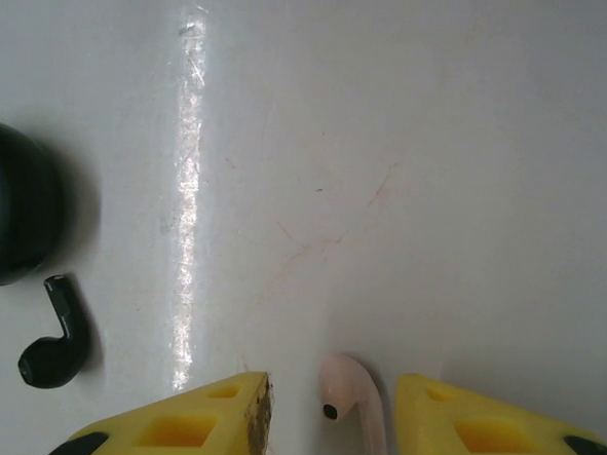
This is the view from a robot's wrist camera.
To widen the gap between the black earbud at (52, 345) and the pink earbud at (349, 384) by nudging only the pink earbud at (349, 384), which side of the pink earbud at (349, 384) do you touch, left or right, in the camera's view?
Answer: Left
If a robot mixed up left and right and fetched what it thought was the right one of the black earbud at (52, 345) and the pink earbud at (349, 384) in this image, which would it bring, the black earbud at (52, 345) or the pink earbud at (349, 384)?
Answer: The black earbud
